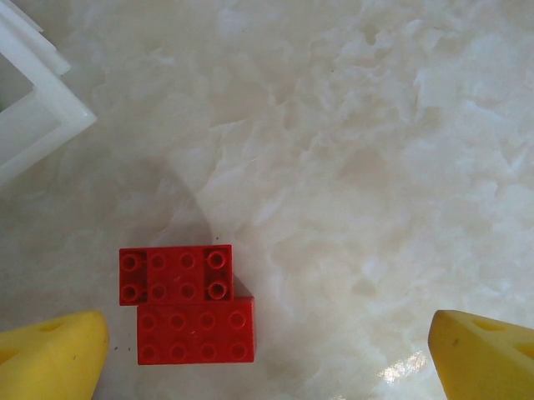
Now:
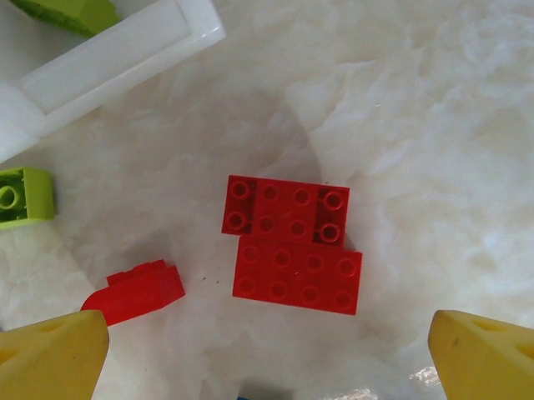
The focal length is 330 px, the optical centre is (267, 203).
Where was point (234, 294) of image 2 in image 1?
[140, 363]
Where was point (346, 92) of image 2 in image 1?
[223, 151]
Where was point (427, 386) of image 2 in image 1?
out of view
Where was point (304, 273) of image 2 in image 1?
[200, 331]
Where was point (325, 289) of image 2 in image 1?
[221, 343]
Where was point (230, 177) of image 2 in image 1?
[120, 250]
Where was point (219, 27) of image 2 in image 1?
[88, 113]
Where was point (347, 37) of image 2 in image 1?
[217, 100]
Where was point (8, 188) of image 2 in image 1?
out of view
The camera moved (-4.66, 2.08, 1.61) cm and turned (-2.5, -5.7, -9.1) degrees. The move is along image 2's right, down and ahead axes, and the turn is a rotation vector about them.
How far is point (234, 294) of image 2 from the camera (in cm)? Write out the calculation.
Same point in image 1: (140, 363)
Lens distortion: small
Corrected for the turn = (140, 363) rotated by (2.5, 5.7, 9.1) degrees = (157, 322)
Disparity in x = 157 - 234 = -77 px
Pixels from centre = 157 - 267 = -110 px
Depth = (focal length * move right - pixels from centre * move ahead) / disparity = (330 * (-4.66) - (-110) * 1.61) / (-77) = (-1537.8 - (-177.1)) / (-77) = -1360.7 / (-77) = 17.7 cm
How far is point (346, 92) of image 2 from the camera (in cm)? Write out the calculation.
Same point in image 1: (223, 151)
Lens distortion: small
Corrected for the turn = (223, 151) rotated by (2.5, 5.7, 9.1) degrees = (266, 133)
Disparity in x = 266 - 346 = -80 px
Pixels from centre = 266 - 267 = -1 px
Depth = (focal length * move right - pixels from centre * move ahead) / disparity = (330 * (-4.66) - (-1) * 1.61) / (-80) = (-1537.8 - (-1.61)) / (-80) = -1536.19 / (-80) = 19.2 cm
